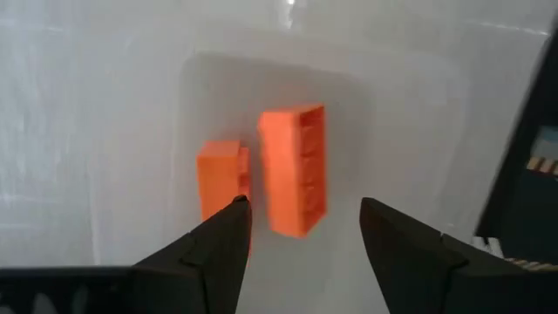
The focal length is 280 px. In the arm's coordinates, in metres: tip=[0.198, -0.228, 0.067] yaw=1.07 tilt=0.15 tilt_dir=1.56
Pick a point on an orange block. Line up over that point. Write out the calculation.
Orange block: at (223, 158)
Spot straight below the gripper: (297, 189)
Error right in the image ≈ -0.031 m
Error up in the image ≈ 0.017 m
Image right, in the arm's axes = (cos(yaw), sin(yaw)) = (cos(1.07), sin(1.07)) = (0.480, 0.877)
Image up, in the arm's axes = (-sin(yaw), cos(yaw)) = (-0.877, 0.480)
Move = error right · image right + error up · image up = -0.031 · (0.480, 0.877) + 0.017 · (-0.877, 0.480) = (-0.030, -0.019) m
Goal = tip + move = (0.198, -0.228) + (-0.030, -0.019) = (0.168, -0.247) m
Length of the move = √((-0.030)² + (-0.019)²) = 0.036 m
Already lined up (within 0.02 m)? 0.036 ≥ 0.02, so no
